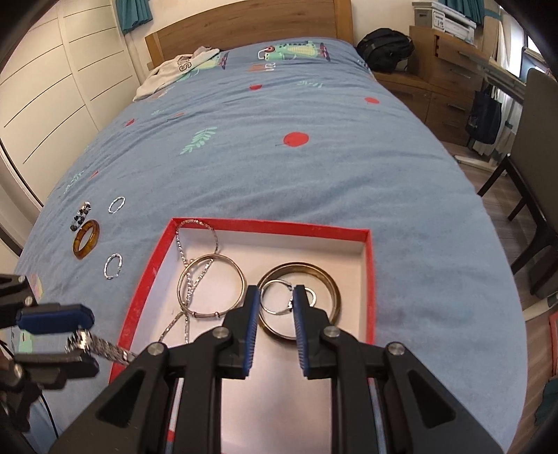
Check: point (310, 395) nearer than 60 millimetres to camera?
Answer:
no
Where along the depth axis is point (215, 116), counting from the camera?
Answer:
455 millimetres
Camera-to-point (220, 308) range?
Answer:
190 millimetres
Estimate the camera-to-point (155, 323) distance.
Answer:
184 millimetres
